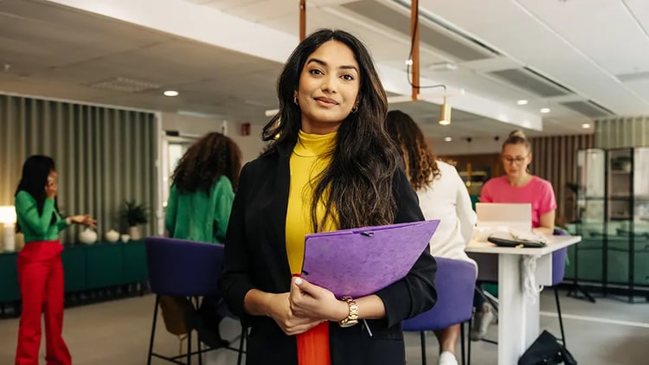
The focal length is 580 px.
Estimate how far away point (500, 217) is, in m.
3.29
